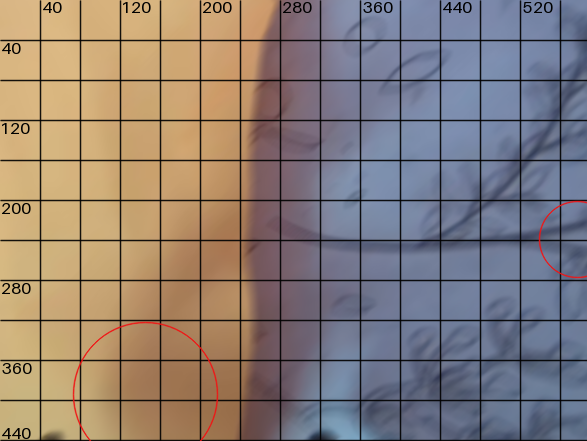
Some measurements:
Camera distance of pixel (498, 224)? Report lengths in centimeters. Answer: 10.0
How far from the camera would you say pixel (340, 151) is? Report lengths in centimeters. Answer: 10.8
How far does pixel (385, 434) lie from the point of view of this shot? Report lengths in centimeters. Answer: 11.1
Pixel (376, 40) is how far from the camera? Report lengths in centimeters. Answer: 10.3
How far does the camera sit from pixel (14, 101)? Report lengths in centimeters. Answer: 12.0
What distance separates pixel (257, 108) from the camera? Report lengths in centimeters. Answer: 11.2
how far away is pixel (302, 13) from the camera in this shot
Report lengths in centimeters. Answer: 10.7
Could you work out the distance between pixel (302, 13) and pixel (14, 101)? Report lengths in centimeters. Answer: 7.2
